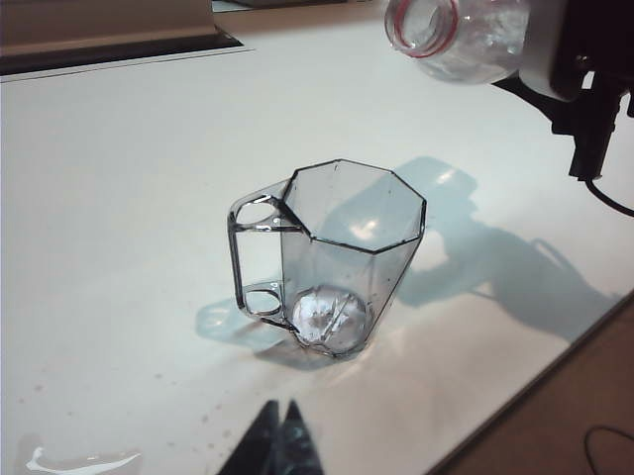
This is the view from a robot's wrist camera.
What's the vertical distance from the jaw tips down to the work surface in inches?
The drop is 6.1 inches.
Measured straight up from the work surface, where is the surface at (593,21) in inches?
Its height is 7.8 inches.
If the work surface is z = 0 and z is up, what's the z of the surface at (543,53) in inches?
It's 7.0 inches up.
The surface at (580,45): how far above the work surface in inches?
Its height is 7.3 inches.
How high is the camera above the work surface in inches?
The camera is at 9.7 inches.
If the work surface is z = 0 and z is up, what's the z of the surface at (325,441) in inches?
Its height is 0.0 inches.
